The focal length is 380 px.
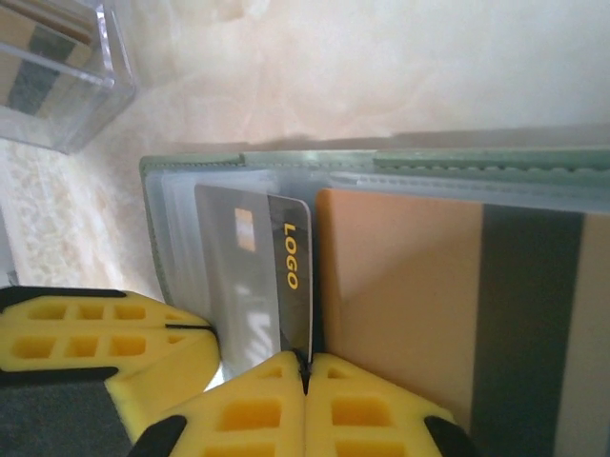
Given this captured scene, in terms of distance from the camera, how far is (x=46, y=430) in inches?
3.69

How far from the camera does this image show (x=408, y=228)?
6.8 centimetres

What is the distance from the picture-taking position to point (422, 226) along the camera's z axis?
0.218 feet

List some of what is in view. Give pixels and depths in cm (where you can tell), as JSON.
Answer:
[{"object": "black card", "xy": [290, 257], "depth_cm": 8.8}, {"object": "tan credit card", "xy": [399, 286], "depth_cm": 7.2}, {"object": "transparent tray", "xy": [57, 77]}]

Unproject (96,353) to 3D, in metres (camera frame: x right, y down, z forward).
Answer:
(-0.060, 0.035, 0.106)

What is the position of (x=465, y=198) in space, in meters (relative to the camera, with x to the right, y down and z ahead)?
(0.027, -0.006, 0.062)

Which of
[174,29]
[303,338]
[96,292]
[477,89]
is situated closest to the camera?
[477,89]

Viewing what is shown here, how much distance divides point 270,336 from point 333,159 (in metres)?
0.051

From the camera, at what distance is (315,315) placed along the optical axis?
0.088 meters

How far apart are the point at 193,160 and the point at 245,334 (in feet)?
0.196

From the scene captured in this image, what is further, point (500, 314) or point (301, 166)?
point (301, 166)

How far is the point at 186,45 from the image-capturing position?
0.113 m

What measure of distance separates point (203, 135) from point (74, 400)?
3.22 inches

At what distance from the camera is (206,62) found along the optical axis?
0.109 meters

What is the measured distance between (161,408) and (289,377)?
2.23 inches

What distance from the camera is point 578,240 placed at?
0.053 m

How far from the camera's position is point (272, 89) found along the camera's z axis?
0.093 m

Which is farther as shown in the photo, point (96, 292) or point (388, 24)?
point (96, 292)
